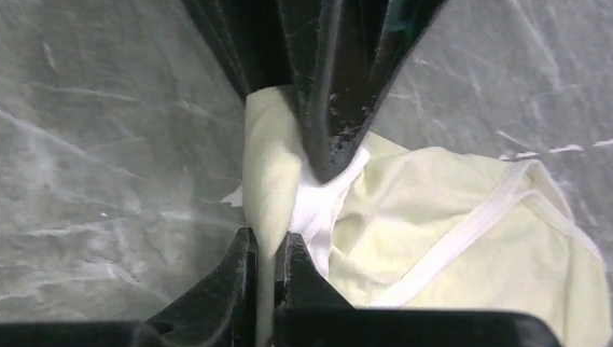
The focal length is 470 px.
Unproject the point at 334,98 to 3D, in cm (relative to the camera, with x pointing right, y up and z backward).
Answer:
(0.8, 2.0, -12.9)

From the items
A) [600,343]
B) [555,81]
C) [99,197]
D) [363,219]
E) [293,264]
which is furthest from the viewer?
[555,81]

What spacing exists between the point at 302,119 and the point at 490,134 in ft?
0.430

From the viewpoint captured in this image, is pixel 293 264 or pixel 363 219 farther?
pixel 363 219

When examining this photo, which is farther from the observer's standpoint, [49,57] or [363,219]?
[363,219]

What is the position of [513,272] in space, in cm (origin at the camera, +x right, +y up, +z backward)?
(9.6, -4.6, -21.8)

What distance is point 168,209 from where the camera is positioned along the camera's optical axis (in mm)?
147

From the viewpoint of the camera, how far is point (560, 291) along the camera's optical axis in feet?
0.762

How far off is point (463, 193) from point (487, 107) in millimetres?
51

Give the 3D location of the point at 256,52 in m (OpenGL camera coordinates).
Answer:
(-0.015, 0.037, -0.144)

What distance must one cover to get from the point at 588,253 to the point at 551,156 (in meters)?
0.054

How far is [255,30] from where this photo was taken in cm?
14.1

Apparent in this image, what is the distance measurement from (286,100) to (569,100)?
198mm

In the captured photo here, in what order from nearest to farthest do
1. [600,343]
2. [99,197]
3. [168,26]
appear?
[99,197] < [168,26] < [600,343]

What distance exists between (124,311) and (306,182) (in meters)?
0.067

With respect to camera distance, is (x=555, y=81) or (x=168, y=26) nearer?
(x=168, y=26)

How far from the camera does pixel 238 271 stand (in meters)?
0.108

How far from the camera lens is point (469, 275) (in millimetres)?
204

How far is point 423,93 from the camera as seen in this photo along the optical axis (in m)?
0.213

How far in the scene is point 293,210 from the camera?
5.77 inches

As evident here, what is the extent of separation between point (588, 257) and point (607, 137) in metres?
0.082

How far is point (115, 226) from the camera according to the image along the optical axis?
0.138m

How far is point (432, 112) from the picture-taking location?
0.699 feet
